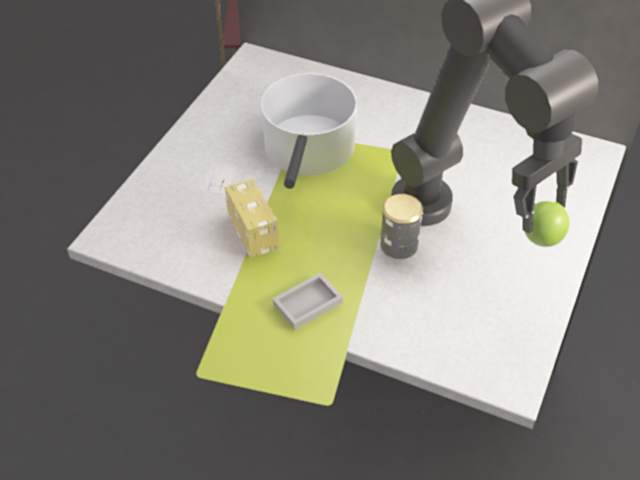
What's farther from the viewpoint: the pot near (309,114) or the tray near (307,301)? Return JSON.
=> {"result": "pot"}
Camera-to-surface at (411,184) range (metres)? Return JSON.
=> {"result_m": 1.7}
What's the depth of the can near (400,226) in this frame (metres)? Return JSON.
=> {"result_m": 1.6}
is the surface at (534,97) nearer to camera compared to the box near (252,218)
Return JSON.
=> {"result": true}
